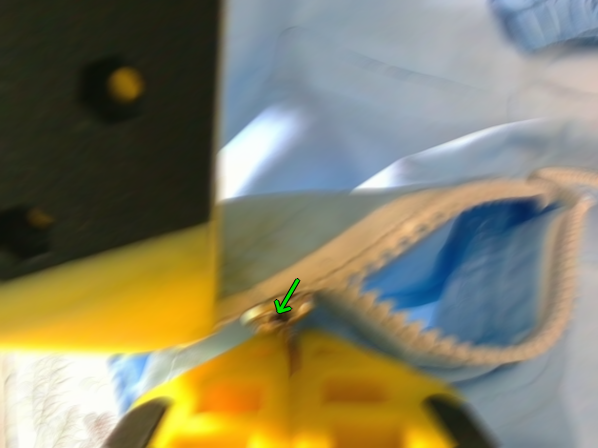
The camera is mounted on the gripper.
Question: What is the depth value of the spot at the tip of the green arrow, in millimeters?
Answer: 82mm.

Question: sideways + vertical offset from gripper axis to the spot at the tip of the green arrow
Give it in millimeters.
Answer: 3mm to the left and 16mm up.

